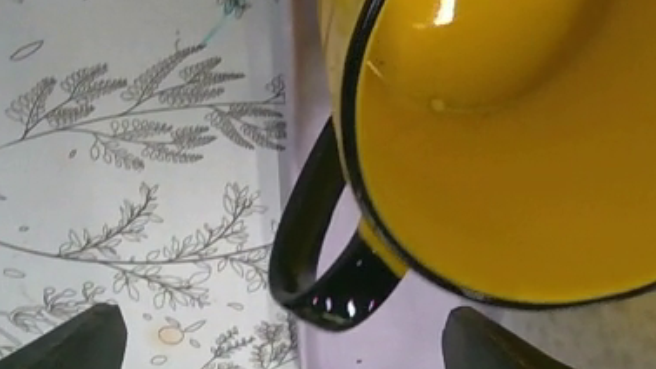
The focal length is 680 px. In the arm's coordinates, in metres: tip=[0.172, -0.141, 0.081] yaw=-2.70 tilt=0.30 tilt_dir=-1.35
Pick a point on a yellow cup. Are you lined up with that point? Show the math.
Yellow cup: at (585, 6)
Where the gripper would land: (279, 306)
Gap right in the picture ≈ 0.080 m
Gap up in the picture ≈ 0.052 m
Picture right, in the arm's axes = (cos(yaw), sin(yaw)) = (cos(-2.70), sin(-2.70)) = (-0.904, -0.427)
Picture up, in the arm's axes = (-sin(yaw), cos(yaw)) = (0.427, -0.904)
Move = gap right * picture right + gap up * picture up = 0.080 * (-0.904, -0.427) + 0.052 * (0.427, -0.904) = (-0.050, -0.081) m
Target = tip + move = (0.172, -0.141) + (-0.050, -0.081) = (0.122, -0.222) m
Length of the move = sqrt((-0.050)^2 + (-0.081)^2) = 0.095 m
Lined up (within 0.02 m)? 0.095 >= 0.02, so no
